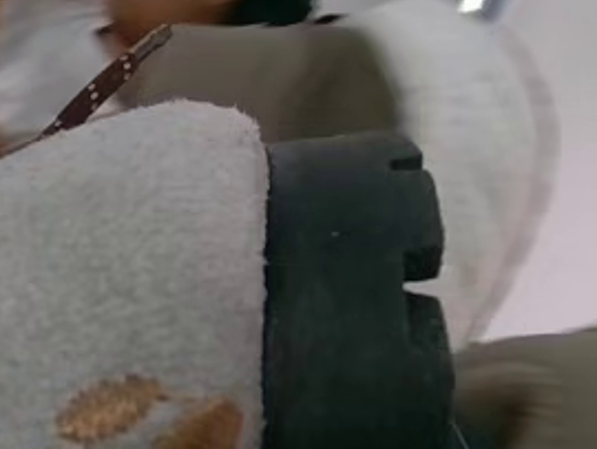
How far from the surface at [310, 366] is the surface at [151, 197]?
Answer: 1.7 cm
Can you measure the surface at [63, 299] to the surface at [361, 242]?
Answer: 2.2 cm
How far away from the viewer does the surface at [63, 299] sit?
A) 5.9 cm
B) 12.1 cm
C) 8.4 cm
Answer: A
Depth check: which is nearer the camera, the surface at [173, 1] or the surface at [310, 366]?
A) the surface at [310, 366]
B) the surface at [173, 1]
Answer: A
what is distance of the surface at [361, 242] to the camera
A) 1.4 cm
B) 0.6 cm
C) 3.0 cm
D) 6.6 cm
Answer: D
